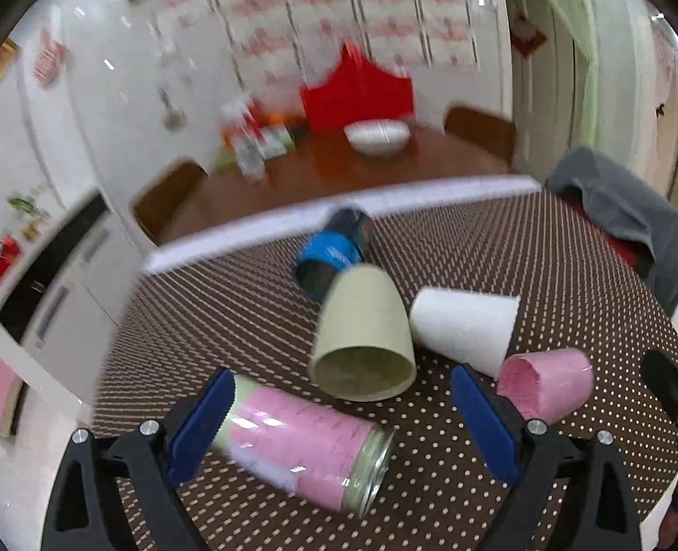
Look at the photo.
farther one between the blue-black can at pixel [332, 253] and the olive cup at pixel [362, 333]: the blue-black can
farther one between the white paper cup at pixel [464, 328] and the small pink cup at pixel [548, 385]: the white paper cup
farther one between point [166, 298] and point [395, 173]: point [395, 173]
